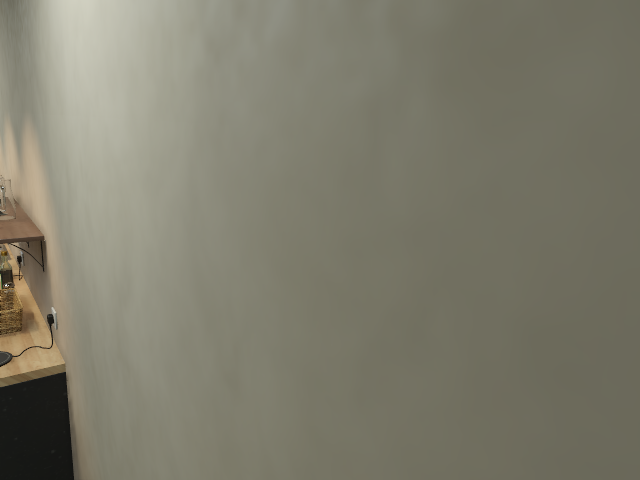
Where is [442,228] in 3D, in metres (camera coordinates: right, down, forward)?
(0.103, -0.010, 0.397)

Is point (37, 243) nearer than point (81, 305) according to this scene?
No

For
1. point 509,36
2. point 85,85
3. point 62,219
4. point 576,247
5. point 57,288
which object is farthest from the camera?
point 57,288

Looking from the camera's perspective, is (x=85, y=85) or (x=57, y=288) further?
(x=57, y=288)

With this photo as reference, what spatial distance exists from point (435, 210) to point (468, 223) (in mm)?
34

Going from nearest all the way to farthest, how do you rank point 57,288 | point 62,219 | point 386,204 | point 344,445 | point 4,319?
point 386,204 < point 344,445 < point 62,219 < point 57,288 < point 4,319

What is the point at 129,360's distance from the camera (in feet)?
4.051

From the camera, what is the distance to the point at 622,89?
0.282 metres

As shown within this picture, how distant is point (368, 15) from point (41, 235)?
2232 mm

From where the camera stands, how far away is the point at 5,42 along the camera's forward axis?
2.683m

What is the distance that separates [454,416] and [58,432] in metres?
2.289

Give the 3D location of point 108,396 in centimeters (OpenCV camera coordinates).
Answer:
(-66.4, 49.1, 147.7)

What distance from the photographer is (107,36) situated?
110.3 cm

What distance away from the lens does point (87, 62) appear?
127.3cm

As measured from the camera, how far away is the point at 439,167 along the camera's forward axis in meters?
0.393

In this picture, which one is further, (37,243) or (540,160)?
(37,243)

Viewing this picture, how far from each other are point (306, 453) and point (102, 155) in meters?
0.987

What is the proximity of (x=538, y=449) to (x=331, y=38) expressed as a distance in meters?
0.414

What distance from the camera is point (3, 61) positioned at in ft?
9.375

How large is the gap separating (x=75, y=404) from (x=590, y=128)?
2223 mm

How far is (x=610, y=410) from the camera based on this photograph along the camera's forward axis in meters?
0.305

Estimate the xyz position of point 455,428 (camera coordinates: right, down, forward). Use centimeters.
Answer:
(11.7, 16.3, 40.7)

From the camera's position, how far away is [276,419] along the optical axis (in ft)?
2.137
